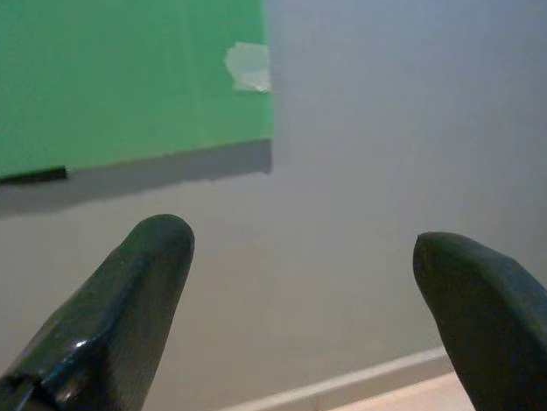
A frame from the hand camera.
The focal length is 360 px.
Of the pair the green board at pixel x=125, y=75 and point x=157, y=341, the one farther out is the green board at pixel x=125, y=75.
Point x=210, y=21 is at a depth of twelve inches.
The direct distance between the green board at pixel x=125, y=75 and point x=273, y=129 works out to six inches.
The Euclidean distance from point x=229, y=101 to point x=375, y=86 measures six inches.
The depth of point x=273, y=129 is sixteen inches.
The 3D distance between point x=248, y=221 and point x=210, y=21 comes to nine inches.
From point x=192, y=180 to point x=157, y=341 it is thirteen inches.
